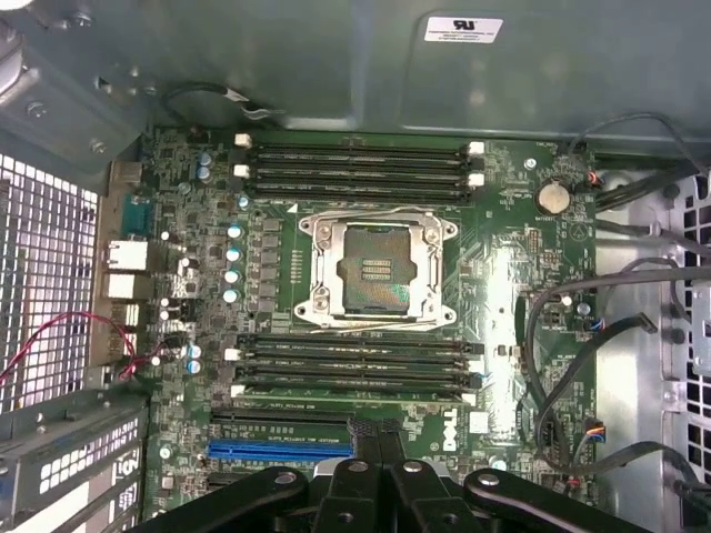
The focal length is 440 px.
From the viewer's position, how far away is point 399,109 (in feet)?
0.86

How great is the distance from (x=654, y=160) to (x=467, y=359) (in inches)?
7.74

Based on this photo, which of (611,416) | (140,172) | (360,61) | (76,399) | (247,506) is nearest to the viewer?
(247,506)

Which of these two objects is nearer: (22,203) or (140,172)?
(22,203)

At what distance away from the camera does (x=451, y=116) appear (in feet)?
0.88

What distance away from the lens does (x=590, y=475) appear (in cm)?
27.3

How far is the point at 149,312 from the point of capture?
28.4 cm

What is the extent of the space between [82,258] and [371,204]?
172 mm

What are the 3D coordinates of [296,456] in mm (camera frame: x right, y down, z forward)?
(-36, 115, 270)

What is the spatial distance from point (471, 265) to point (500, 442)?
114 mm

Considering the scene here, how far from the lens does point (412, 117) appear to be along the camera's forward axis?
0.27m

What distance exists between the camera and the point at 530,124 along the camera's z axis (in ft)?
0.90

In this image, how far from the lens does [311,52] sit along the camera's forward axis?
0.21 meters

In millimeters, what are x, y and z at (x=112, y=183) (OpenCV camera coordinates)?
(-147, -53, 264)

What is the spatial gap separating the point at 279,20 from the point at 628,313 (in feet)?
0.91

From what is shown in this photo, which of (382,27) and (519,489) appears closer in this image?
(519,489)

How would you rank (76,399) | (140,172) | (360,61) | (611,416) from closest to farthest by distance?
(360,61) < (76,399) < (140,172) < (611,416)

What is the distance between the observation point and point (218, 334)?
283 mm

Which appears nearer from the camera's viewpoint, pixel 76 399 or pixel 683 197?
pixel 76 399

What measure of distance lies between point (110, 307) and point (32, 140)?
0.357ft

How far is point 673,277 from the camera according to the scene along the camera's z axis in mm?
220

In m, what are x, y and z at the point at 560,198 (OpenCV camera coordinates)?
(0.134, -0.048, 0.283)

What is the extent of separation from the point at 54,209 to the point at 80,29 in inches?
3.38
